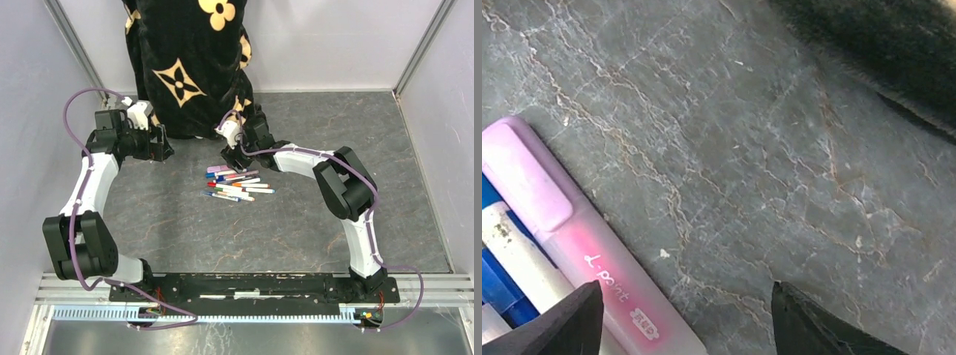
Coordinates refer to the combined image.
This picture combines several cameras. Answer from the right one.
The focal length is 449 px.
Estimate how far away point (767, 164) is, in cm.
17.9
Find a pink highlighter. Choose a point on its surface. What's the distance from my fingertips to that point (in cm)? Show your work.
Where the fingertips would meet: pixel (687, 291), depth: about 15.0 cm
Pink highlighter: pixel (598, 270), depth: about 15.9 cm
Forward = object depth - fingertip depth = 15.9 - 15.0 = 0.9 cm
Right of the fingertips: about -3.2 cm
Down from the fingertips: about -0.6 cm
Distance = sqrt(forward^2 + right^2 + down^2) = sqrt(0.9^2 + (-3.2)^2 + (-0.6)^2) = 3.4 cm
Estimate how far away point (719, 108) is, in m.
0.178
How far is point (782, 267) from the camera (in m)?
0.178
